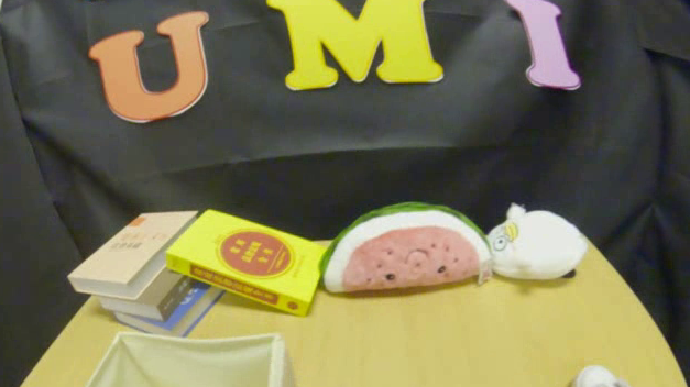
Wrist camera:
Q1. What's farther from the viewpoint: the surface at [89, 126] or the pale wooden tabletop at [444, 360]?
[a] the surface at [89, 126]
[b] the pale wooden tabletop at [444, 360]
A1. [a]

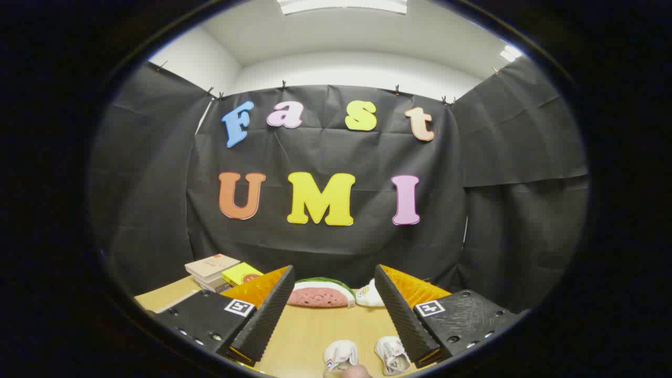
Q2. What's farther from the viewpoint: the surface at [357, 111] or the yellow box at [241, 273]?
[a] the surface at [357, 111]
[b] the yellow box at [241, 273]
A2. [a]

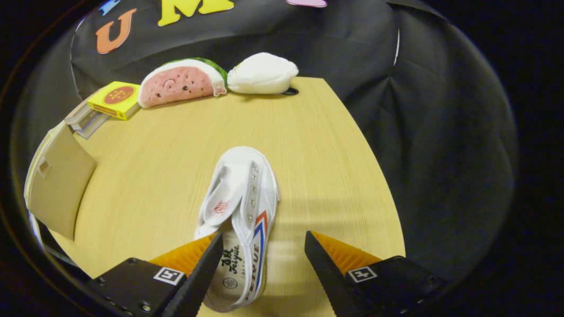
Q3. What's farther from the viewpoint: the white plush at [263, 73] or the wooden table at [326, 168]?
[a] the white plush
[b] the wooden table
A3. [a]

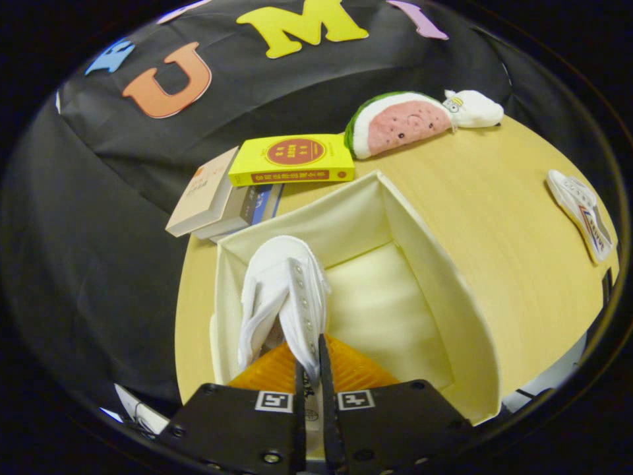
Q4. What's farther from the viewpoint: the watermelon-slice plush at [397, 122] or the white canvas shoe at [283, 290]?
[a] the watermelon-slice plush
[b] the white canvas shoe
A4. [a]

